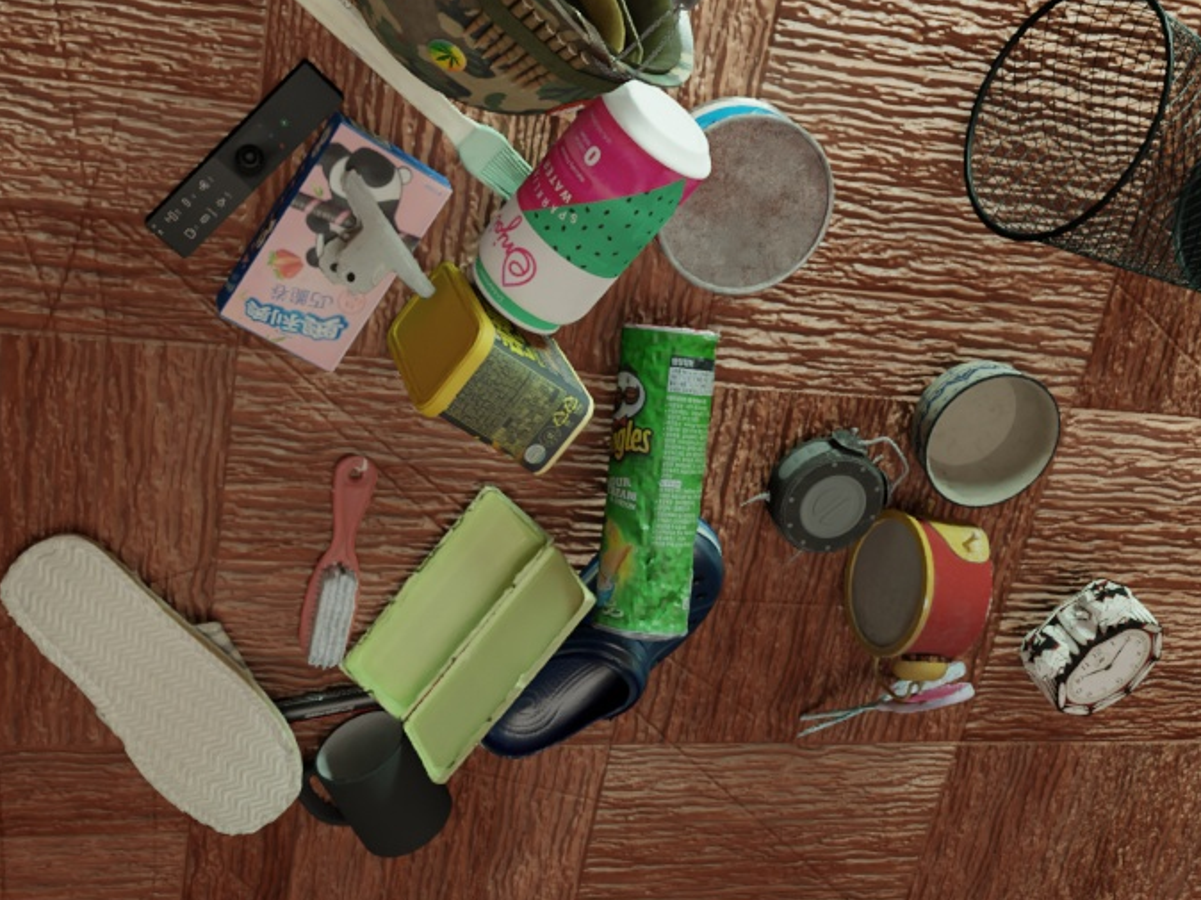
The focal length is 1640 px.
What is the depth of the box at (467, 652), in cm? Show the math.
Opposite edges: (547, 534), (396, 718)
Actual size ≈ 17.6 cm
Size in the image = √((547 - 396)² + (718 - 534)²) = 238 px
Distance = focal length × actual size / size in the image = 1640 × 17.6 / 238 = 121.3 cm
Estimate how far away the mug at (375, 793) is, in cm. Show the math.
Opposite edges: (325, 738), (429, 842)
Actual size ≈ 11.4 cm
Size in the image = √((429 - 325)² + (842 - 738)²) = 147 px
Distance = focal length × actual size / size in the image = 1640 × 11.4 / 147 = 127.2 cm
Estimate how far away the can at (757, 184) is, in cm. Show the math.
Opposite edges: (743, 97), (743, 296)
Actual size ≈ 13.9 cm
Size in the image = 296 - 97 = 199 px
Distance = focal length × actual size / size in the image = 1640 × 13.9 / 199 = 114.6 cm
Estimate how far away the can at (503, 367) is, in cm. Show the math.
Opposite edges: (401, 309), (570, 442)
Actual size ≈ 14.5 cm
Size in the image = √((570 - 401)² + (442 - 309)²) = 215 px
Distance = focal length × actual size / size in the image = 1640 × 14.5 / 215 = 110.6 cm
